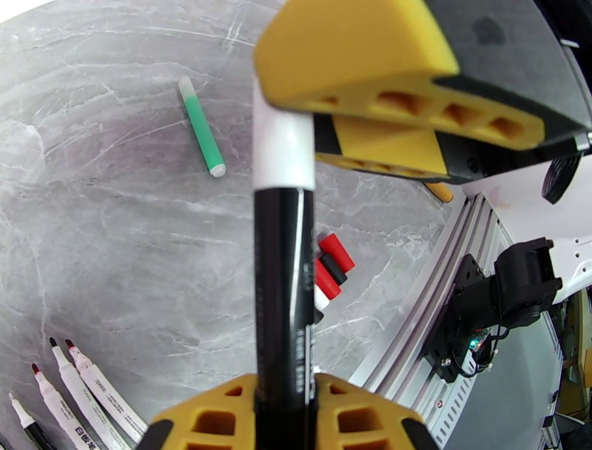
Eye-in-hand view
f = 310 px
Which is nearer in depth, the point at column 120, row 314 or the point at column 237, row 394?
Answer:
point at column 237, row 394
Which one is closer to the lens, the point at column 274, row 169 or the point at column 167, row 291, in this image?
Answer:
point at column 274, row 169
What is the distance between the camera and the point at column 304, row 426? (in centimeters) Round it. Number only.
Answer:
7
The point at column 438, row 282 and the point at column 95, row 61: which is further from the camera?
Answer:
point at column 438, row 282
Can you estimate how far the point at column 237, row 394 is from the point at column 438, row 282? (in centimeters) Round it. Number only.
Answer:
35
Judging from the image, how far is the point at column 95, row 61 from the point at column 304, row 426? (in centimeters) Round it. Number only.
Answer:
40
